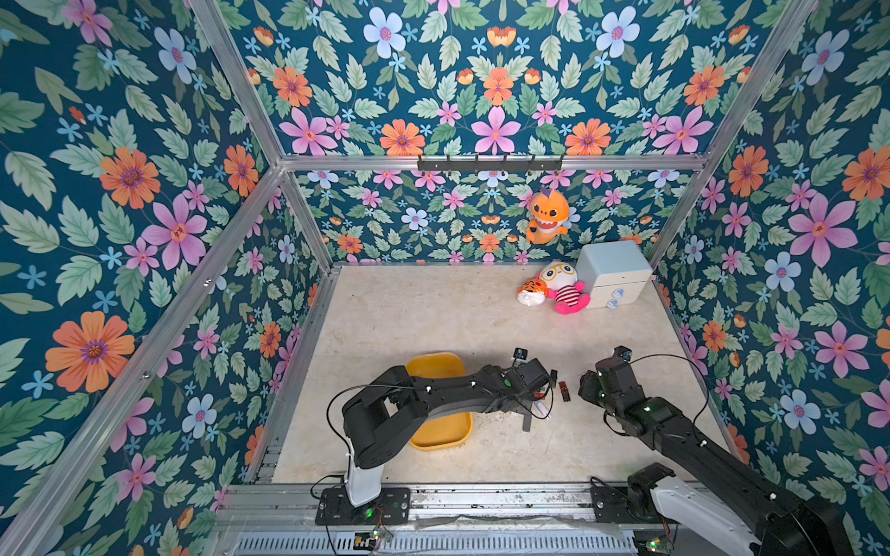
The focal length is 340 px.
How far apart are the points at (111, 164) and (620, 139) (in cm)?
106.8
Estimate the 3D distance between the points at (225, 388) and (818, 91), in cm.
140.6
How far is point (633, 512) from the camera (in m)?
0.717
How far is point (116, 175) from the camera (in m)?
0.545
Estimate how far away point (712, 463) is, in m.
0.498
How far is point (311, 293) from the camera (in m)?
1.189
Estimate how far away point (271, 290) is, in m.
0.963
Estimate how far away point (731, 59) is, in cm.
77.6
